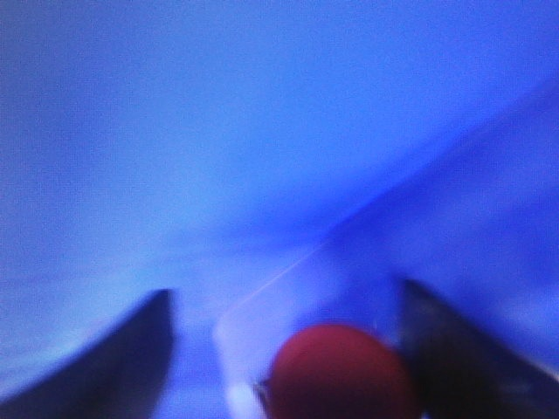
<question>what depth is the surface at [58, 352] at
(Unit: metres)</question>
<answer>Roughly 0.208 metres</answer>
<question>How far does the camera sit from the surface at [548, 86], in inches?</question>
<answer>Roughly 4.1 inches</answer>
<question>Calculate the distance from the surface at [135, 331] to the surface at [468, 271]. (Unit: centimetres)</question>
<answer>Roughly 9.4 centimetres</answer>
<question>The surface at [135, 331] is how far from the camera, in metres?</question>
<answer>Roughly 0.089 metres</answer>
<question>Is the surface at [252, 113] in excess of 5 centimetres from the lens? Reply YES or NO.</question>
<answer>YES</answer>
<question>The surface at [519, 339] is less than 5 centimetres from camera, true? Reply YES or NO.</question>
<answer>NO</answer>
